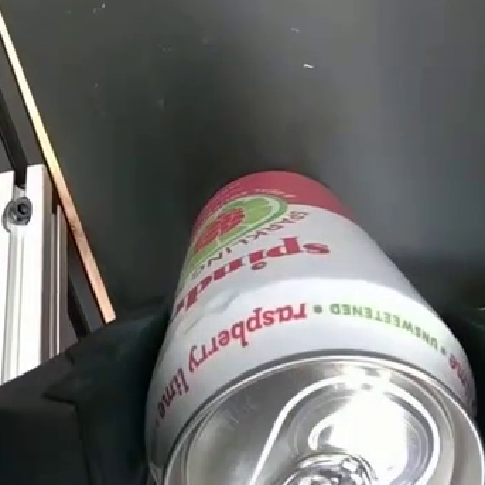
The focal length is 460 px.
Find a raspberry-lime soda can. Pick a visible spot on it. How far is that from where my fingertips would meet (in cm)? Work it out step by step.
Where the fingertips would meet: at (309, 310), depth ≈ 10.9 cm
Raspberry-lime soda can: at (311, 386), depth ≈ 7.7 cm
Forward = object depth − fingertip depth = 7.7 − 10.9 = -3.2 cm
Right of the fingertips ≈ -0.3 cm
Down from the fingertips ≈ 0.7 cm
Total distance = √(forward² + right² + down²) = √((-3.2)² + (-0.3)² + 0.7²) = 3.3 cm
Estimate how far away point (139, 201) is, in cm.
18.9
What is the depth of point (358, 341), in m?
0.076
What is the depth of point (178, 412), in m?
0.078
